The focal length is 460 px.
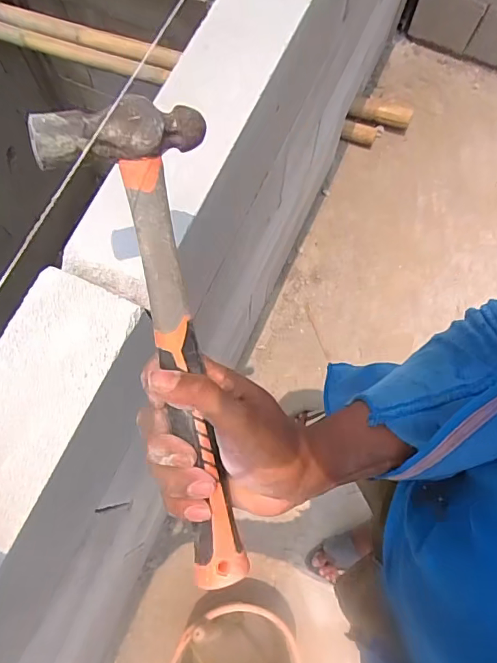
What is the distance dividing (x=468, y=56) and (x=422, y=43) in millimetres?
183

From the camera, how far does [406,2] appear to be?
164.0 cm

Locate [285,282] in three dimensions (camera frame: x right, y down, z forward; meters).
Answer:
(0.122, -0.161, 1.544)

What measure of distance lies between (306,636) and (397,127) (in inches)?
66.04

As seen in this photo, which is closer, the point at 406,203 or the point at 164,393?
the point at 164,393

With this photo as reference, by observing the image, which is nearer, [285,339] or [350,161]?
[285,339]

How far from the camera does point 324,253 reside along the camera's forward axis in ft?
5.184

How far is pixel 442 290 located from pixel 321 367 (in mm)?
458

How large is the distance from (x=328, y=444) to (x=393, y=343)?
1227mm

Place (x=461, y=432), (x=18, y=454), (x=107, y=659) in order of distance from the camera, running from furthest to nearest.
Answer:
(x=107, y=659) → (x=18, y=454) → (x=461, y=432)

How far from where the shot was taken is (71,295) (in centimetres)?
41.3

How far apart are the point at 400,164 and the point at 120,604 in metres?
1.667

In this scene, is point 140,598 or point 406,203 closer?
point 140,598

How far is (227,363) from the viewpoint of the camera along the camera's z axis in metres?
1.331

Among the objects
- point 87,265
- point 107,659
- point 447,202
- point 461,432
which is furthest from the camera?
point 447,202

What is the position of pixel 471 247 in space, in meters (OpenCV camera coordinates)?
(0.742, -0.277, 1.540)

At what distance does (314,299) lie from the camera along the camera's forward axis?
152.1 centimetres

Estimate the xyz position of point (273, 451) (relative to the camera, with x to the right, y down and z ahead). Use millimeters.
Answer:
(16, 74, 287)

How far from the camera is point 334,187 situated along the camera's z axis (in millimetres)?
1649

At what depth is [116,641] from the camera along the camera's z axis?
123.6cm

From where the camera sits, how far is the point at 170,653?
125.1 centimetres

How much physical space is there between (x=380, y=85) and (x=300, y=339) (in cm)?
103.0

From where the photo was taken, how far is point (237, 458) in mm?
285
